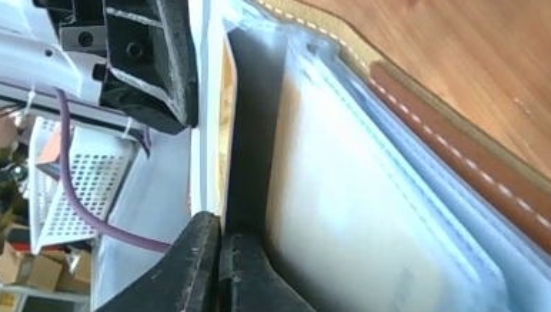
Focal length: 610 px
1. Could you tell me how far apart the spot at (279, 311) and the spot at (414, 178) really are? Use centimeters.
Roughly 2.7cm.
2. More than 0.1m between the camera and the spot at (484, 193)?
No
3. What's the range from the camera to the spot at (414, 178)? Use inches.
Maybe 3.4in.
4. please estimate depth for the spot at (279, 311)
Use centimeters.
Roughly 8.7cm from the viewpoint.
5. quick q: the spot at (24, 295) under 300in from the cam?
Yes
